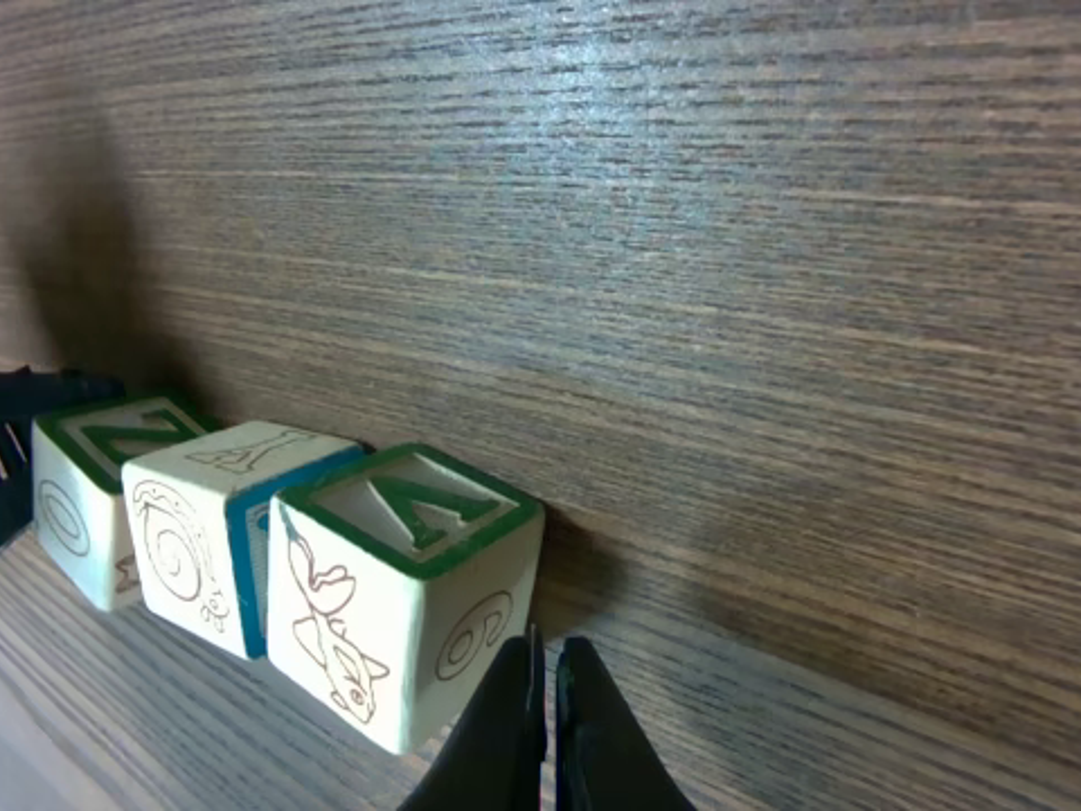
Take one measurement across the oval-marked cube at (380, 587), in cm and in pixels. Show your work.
Real span ≈ 4.0 cm
Endpoints: (304, 686), (472, 468)
Apparent span = sqrt((472 - 304)^2 + (686 - 468)^2) = 275 px
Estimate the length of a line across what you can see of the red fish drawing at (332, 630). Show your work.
Real span ≈ 2.8 cm
Endpoints: (294, 527), (366, 719)
Apparent span = sqrt((366 - 294)^2 + (719 - 527)^2) = 205 px
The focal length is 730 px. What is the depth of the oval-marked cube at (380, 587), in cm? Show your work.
Distance = focal length * real span / apparent span = 730 * 4.0 / 275 = 10.6 cm
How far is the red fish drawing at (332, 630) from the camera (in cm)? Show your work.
Distance = focal length * real span / apparent span = 730 * 2.8 / 205 = 10.0 cm
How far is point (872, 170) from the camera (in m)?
0.079
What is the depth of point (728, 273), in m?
0.090
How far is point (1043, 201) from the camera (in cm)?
7.1
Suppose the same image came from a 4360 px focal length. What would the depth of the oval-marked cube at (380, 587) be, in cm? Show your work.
Distance = focal length * real span / apparent span = 4360 * 4.0 / 275 = 63.4 cm
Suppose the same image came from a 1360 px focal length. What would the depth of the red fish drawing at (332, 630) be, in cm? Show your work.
Distance = focal length * real span / apparent span = 1360 * 2.8 / 205 = 18.6 cm
